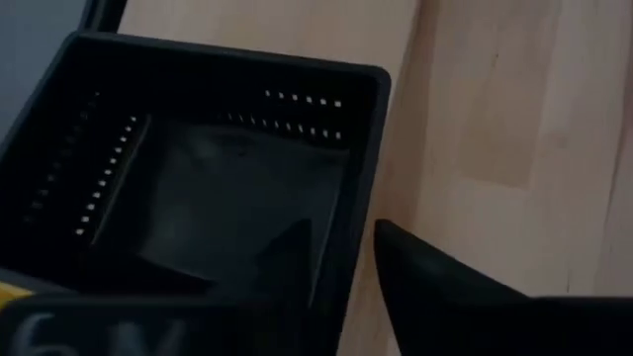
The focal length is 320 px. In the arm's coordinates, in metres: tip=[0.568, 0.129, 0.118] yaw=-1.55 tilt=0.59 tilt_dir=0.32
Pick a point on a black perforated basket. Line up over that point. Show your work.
Black perforated basket: at (219, 199)
Where the gripper would land: (351, 238)
Offset right in the image: about -0.089 m
Offset up in the image: about 0.027 m
Image right, in the arm's axes = (cos(yaw), sin(yaw)) = (cos(-1.55), sin(-1.55)) = (0.021, -1.000)
Image up, in the arm's axes = (-sin(yaw), cos(yaw)) = (1.000, 0.021)
Move = offset right * image right + offset up * image up = -0.089 * (0.021, -1.000) + 0.027 * (1.000, 0.021) = (0.025, 0.090) m
New position = tip + move = (0.568, 0.129) + (0.025, 0.090) = (0.593, 0.219) m
Length of the move = sqrt(0.025^2 + 0.090^2) = 0.093 m
Lined up to begin with (within 0.02 m)? 0.093 >= 0.02, so no
